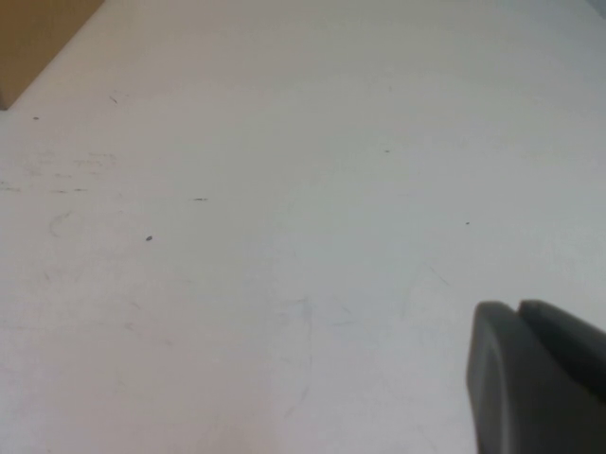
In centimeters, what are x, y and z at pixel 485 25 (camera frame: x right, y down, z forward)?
(20.4, -22.5, 62.0)

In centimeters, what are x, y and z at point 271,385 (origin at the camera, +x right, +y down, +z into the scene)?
(-1.1, 7.2, 27.0)

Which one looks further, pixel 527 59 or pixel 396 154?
pixel 527 59

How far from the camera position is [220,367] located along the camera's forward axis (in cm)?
27.7

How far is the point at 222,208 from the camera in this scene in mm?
372

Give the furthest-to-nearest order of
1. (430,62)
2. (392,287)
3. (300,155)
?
(430,62)
(300,155)
(392,287)

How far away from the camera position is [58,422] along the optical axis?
0.833 ft

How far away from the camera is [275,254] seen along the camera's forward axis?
1.112 ft

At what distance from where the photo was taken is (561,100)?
490mm

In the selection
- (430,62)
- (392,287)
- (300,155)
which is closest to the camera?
(392,287)

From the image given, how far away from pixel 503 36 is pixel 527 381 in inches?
23.28

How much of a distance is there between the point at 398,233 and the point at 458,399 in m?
0.12

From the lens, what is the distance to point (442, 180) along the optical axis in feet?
1.31

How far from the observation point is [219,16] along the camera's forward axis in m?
0.63

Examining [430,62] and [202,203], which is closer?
[202,203]

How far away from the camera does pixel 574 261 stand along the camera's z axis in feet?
1.10

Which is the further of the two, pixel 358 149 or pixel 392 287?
pixel 358 149

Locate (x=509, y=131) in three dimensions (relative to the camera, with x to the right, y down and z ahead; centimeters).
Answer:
(16.7, -8.0, 45.0)

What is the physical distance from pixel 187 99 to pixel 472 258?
10.87 inches

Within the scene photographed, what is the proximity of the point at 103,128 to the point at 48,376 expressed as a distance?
0.767ft

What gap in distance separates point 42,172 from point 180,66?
0.19 meters

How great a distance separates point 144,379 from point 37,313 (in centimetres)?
7.6

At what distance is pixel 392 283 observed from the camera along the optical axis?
32.2cm
